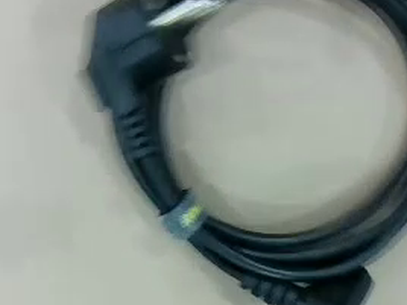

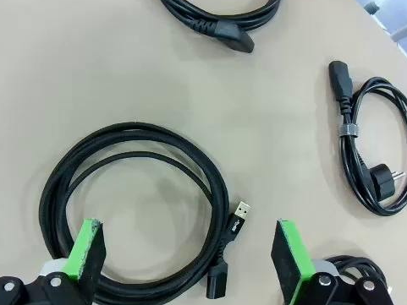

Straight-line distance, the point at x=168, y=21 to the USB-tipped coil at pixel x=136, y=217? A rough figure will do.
18 cm
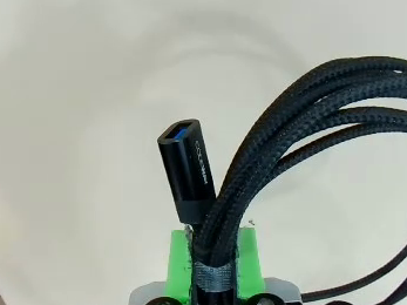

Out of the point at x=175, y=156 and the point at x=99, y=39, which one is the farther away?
the point at x=99, y=39
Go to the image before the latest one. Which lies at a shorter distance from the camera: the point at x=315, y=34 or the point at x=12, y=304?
the point at x=12, y=304
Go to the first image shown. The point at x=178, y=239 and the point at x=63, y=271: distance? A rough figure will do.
6 cm
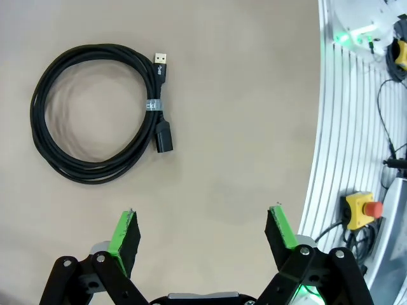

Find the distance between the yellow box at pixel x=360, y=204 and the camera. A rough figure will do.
44 cm
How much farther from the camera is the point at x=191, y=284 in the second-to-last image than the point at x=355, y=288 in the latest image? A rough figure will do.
6 cm
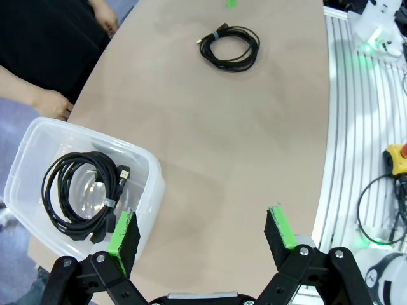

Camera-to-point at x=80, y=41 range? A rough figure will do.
57 cm
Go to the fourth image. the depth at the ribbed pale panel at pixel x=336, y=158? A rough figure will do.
48 cm
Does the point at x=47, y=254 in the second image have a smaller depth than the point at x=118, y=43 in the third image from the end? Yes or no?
yes
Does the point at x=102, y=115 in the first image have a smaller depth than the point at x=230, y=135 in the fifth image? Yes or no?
yes
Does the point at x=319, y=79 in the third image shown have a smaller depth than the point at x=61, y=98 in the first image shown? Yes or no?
yes
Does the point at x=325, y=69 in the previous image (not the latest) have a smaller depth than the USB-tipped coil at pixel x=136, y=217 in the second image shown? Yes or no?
no
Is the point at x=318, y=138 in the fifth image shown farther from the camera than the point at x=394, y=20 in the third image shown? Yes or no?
yes
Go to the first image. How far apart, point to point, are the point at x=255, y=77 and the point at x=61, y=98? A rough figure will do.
8 cm
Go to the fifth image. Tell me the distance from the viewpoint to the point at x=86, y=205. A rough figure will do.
43 cm
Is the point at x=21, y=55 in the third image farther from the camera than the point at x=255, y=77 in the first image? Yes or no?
yes
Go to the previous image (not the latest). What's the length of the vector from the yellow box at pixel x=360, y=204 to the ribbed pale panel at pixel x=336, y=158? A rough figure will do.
13 cm
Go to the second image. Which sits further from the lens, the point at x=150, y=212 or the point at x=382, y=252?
the point at x=382, y=252
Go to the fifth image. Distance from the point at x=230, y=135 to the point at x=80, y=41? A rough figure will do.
54 cm
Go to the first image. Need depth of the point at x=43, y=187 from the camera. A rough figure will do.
23 cm
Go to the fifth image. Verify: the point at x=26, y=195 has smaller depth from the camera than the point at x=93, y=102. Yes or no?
yes
